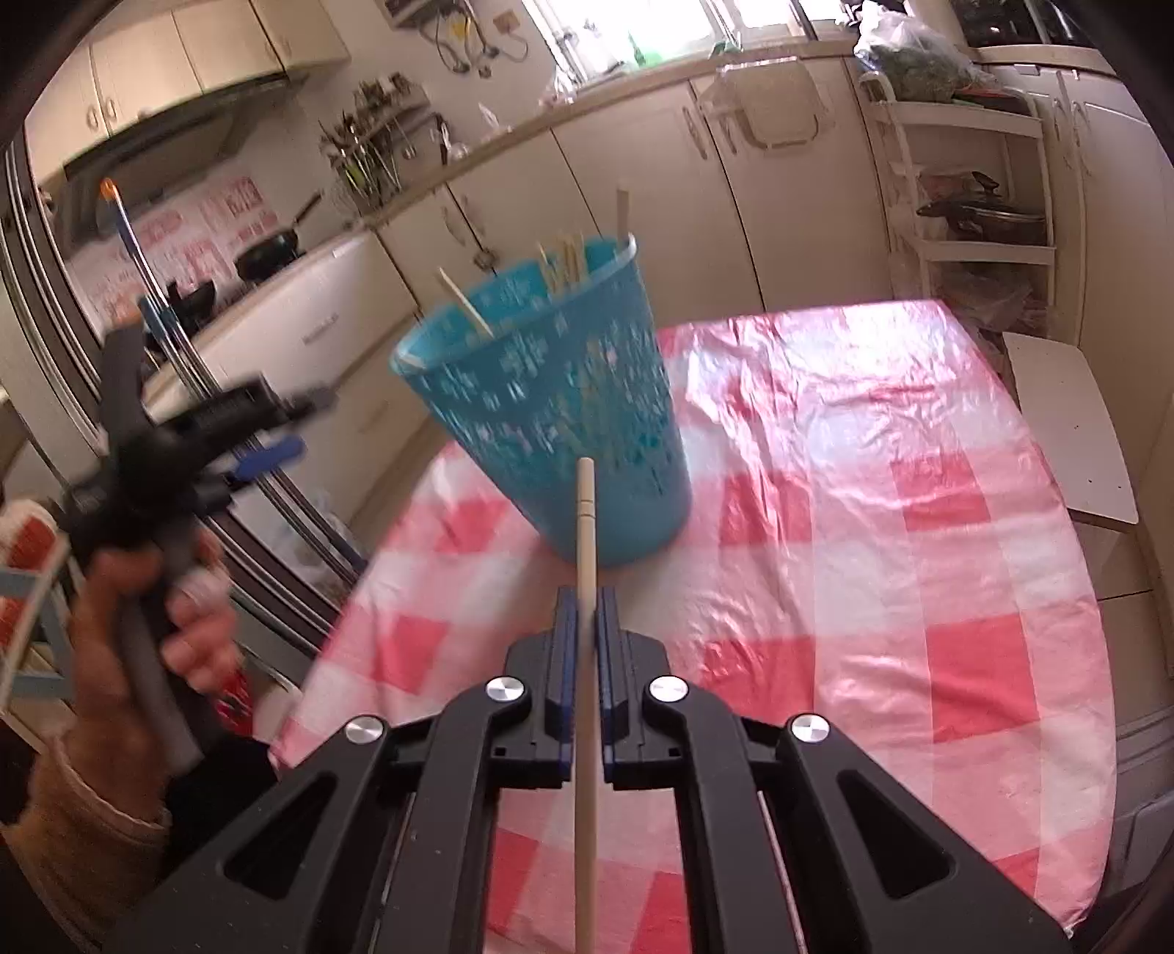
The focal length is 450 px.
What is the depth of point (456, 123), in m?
1.258
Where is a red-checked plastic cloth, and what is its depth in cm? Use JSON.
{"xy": [878, 564], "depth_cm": 19.0}
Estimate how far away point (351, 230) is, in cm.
113.7
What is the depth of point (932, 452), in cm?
21.5
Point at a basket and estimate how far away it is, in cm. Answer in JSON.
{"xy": [569, 379], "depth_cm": 17.5}
